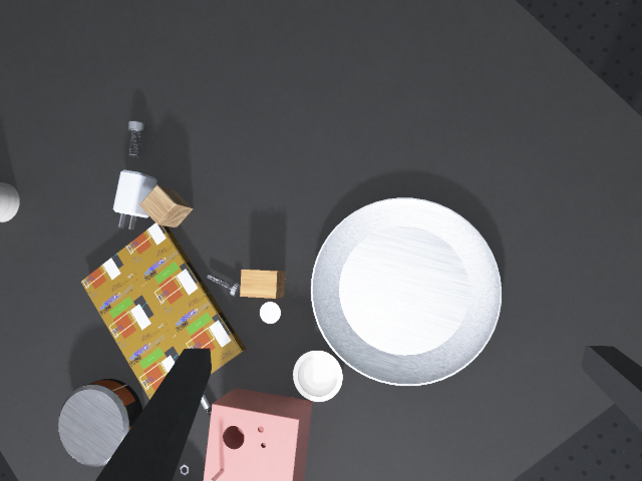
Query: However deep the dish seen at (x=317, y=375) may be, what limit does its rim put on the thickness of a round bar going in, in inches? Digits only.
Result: 1.6
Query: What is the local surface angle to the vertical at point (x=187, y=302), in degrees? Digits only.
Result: 90
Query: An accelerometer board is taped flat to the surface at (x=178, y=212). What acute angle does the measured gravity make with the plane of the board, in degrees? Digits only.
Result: 0
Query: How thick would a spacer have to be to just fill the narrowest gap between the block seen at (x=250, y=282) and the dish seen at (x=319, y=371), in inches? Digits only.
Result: 2.4
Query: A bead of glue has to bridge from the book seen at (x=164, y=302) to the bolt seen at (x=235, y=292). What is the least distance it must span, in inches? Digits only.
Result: 0.4
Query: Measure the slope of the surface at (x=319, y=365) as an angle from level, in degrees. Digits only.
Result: 0
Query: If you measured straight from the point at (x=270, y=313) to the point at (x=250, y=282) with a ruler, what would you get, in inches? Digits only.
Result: 1.8
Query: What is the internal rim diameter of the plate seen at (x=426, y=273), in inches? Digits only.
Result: 7.1
